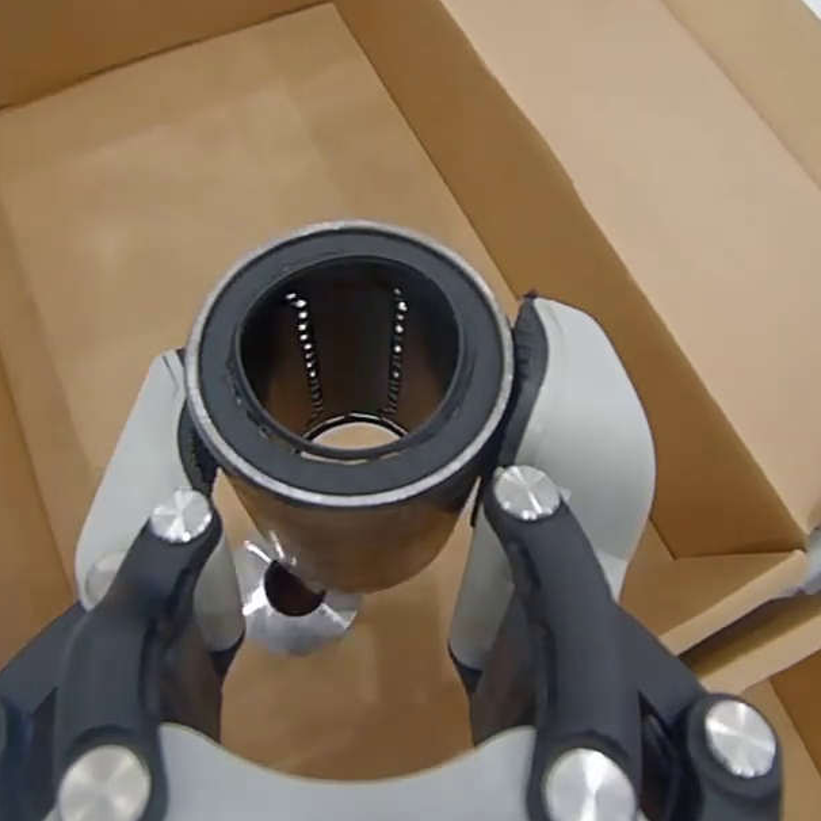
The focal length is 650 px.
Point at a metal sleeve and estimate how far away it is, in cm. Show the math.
Position in the image: (342, 515)
Edge pixels: (231, 481), (498, 308)
Size in the image = √((498 − 231)² + (481 − 308)²) = 318 px
Physical size ≈ 5.2 cm
Distance = focal length × physical size / size in the image = 650 × 5.2 / 318 = 10.6 cm
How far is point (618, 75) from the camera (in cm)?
27.0
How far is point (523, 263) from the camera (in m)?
0.252
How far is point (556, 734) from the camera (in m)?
0.061
